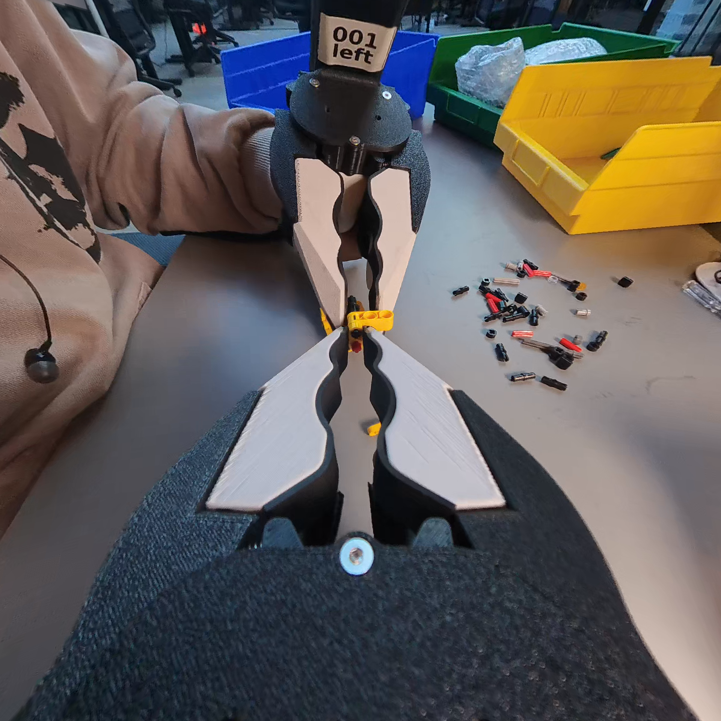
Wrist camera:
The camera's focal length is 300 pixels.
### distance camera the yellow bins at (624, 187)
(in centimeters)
28.6 centimeters

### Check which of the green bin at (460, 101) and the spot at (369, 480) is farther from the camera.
The green bin at (460, 101)

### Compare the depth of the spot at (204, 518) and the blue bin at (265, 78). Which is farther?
The blue bin at (265, 78)

